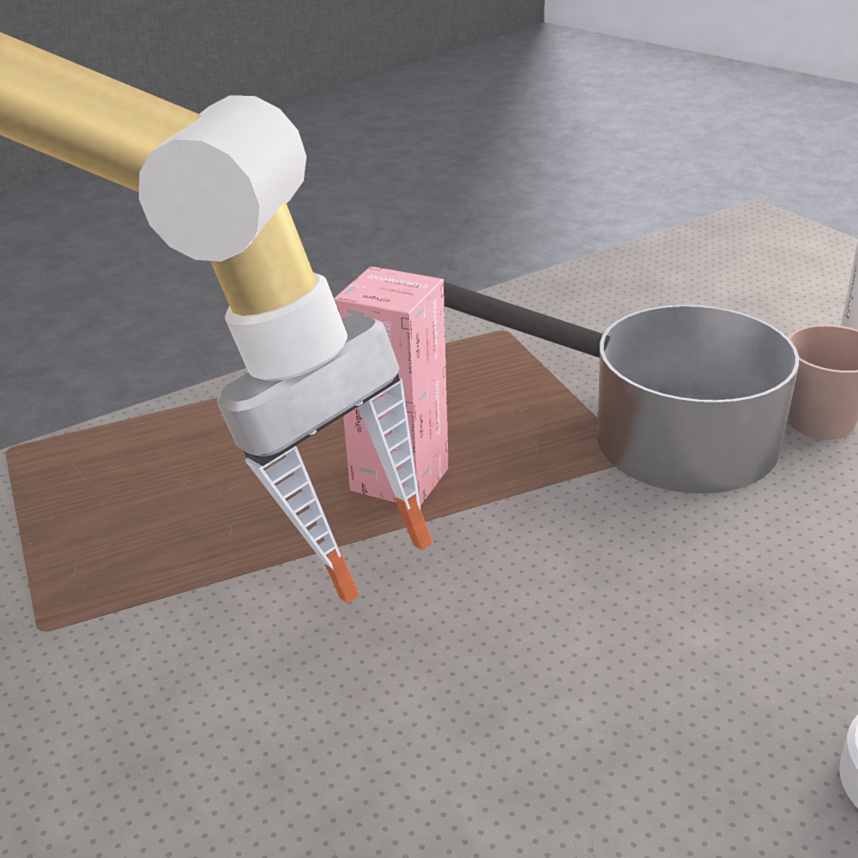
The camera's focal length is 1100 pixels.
Comparing how far point (14,239) and the pot near (679,367) are from the camera, the farther is point (14,239).
Comparing how far point (681,324) and point (414,332) are from the camera, the farther is point (681,324).
Comparing how far the cup near (825,389) and point (577,371) are from the camera, the farther is point (577,371).
